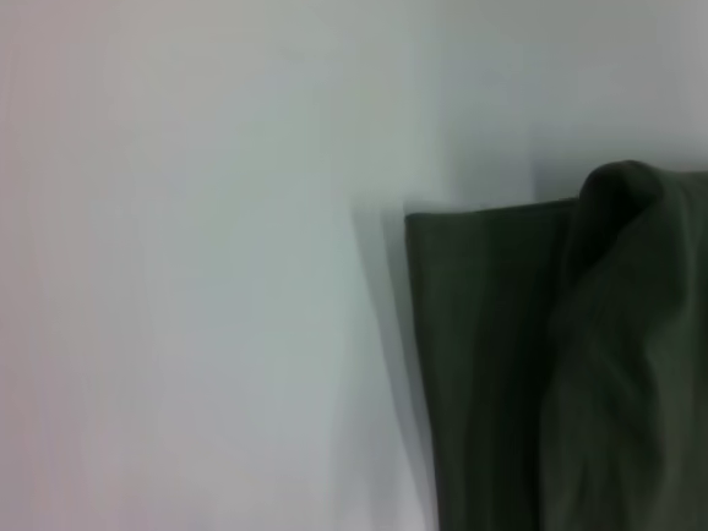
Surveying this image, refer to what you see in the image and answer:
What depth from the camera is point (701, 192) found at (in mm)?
239

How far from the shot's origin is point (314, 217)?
0.763 feet

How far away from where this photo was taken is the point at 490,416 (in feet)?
0.77

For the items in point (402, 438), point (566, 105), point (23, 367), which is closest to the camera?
point (23, 367)

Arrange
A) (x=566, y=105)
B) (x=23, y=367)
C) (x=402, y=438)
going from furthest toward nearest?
(x=566, y=105)
(x=402, y=438)
(x=23, y=367)

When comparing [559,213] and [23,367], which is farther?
[559,213]

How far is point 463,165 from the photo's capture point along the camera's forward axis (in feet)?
0.84

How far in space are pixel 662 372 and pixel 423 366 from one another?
0.07m

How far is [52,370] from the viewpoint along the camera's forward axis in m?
0.20

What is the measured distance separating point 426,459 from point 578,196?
110 millimetres

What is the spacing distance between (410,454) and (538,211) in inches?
3.64

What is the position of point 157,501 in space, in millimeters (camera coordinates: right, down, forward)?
(-53, 64, 203)

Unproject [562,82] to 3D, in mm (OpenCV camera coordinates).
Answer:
(76, -67, 277)

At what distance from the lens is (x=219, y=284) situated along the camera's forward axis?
218 millimetres

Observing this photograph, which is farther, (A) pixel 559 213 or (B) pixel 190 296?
(A) pixel 559 213

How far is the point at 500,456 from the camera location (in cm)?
23.3

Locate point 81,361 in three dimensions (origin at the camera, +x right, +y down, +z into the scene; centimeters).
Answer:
(-7.3, 2.6, 20.0)

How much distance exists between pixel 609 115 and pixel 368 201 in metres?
0.11

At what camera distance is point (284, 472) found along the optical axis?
21.7cm

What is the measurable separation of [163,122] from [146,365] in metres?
0.07

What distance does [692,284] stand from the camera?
0.754ft

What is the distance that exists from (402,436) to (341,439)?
20 millimetres
